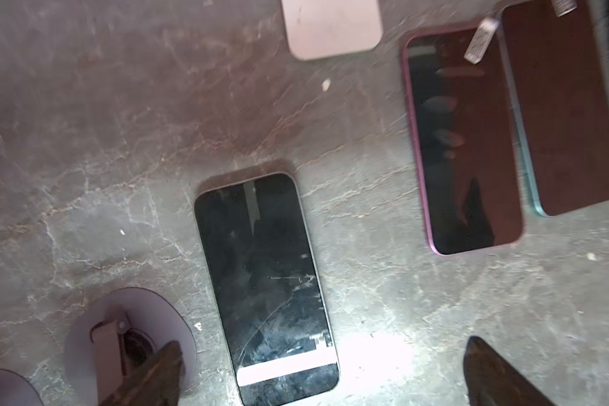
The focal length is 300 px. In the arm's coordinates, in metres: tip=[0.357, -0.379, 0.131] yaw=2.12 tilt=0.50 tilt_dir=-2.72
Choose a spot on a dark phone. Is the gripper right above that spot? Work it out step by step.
Dark phone: pixel (569, 149)
Spot straight below the gripper: (312, 267)
Error right in the image ≈ 0.186 m
Error up in the image ≈ 0.076 m
Image right, in the arm's axes = (cos(yaw), sin(yaw)) = (cos(2.12), sin(2.12)) = (-0.522, 0.853)
Image up, in the arm's axes = (-sin(yaw), cos(yaw)) = (-0.853, -0.522)
Move = error right × image right + error up × image up = 0.186 × (-0.522, 0.853) + 0.076 × (-0.853, -0.522) = (-0.162, 0.119) m
Goal = tip + move = (0.357, -0.379) + (-0.162, 0.119) = (0.195, -0.260) m
Length of the move = √((-0.162)² + 0.119²) = 0.201 m
Lined up (within 0.02 m)? 0.201 ≥ 0.02, so no
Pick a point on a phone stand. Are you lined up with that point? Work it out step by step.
Phone stand: pixel (331, 9)
Spot straight below the gripper: (312, 267)
Error right in the image ≈ 0.013 m
Error up in the image ≈ 0.167 m
Image right, in the arm's axes = (cos(yaw), sin(yaw)) = (cos(2.12), sin(2.12)) = (-0.522, 0.853)
Image up, in the arm's axes = (-sin(yaw), cos(yaw)) = (-0.853, -0.522)
Move = error right × image right + error up × image up = 0.013 × (-0.522, 0.853) + 0.167 × (-0.853, -0.522) = (-0.149, -0.076) m
Goal = tip + move = (0.357, -0.379) + (-0.149, -0.076) = (0.208, -0.455) m
Length of the move = √((-0.149)² + (-0.076)²) = 0.167 m
Lined up (within 0.02 m)? 0.167 ≥ 0.02, so no
